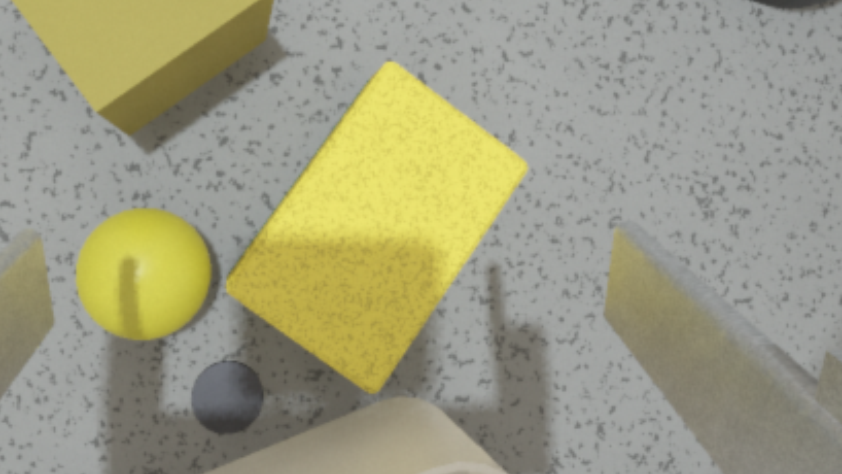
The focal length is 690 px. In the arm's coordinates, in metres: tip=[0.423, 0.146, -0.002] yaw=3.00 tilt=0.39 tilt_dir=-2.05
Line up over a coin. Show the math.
Coin: at (227, 396)
Spot straight below the gripper: (290, 249)
Error right in the image ≈ -0.019 m
Error up in the image ≈ -0.050 m
Image right, in the arm's axes = (cos(yaw), sin(yaw)) = (cos(3.00), sin(3.00)) = (-0.990, 0.141)
Image up, in the arm's axes = (-sin(yaw), cos(yaw)) = (-0.141, -0.990)
Move = error right × image right + error up × image up = -0.019 × (-0.990, 0.141) + (-0.050) × (-0.141, -0.990) = (0.026, 0.047) m
Goal = tip + move = (0.423, 0.146) + (0.026, 0.047) = (0.449, 0.193) m
Distance to move = √(0.026² + 0.047²) = 0.054 m
Already lined up (within 0.02 m)? 0.054 ≥ 0.02, so no
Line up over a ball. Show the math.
Ball: at (143, 273)
Spot straight below the gripper: (290, 249)
Error right in the image ≈ -0.042 m
Error up in the image ≈ -0.005 m
Image right, in the arm's axes = (cos(yaw), sin(yaw)) = (cos(3.00), sin(3.00)) = (-0.990, 0.141)
Image up, in the arm's axes = (-sin(yaw), cos(yaw)) = (-0.141, -0.990)
Move = error right × image right + error up × image up = -0.042 × (-0.990, 0.141) + (-0.005) × (-0.141, -0.990) = (0.042, -0.001) m
Goal = tip + move = (0.423, 0.146) + (0.042, -0.001) = (0.465, 0.145) m
Distance to move = √(0.042² + (-0.001)²) = 0.042 m
Already lined up (within 0.02 m)? 0.042 ≥ 0.02, so no
